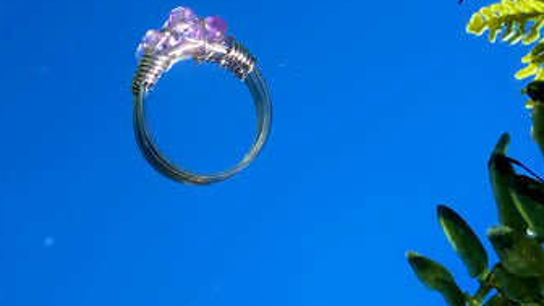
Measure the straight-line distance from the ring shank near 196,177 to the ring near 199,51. 19 mm
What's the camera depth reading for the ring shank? 214 mm.
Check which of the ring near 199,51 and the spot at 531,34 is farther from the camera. The ring near 199,51, I'd say.
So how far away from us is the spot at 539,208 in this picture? It's roughly 108 mm from the lens.
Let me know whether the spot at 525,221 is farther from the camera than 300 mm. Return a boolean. false
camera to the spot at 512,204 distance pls The camera is 109 mm from the spot at 512,204.
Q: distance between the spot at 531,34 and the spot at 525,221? Roughly 46 mm in a straight line.
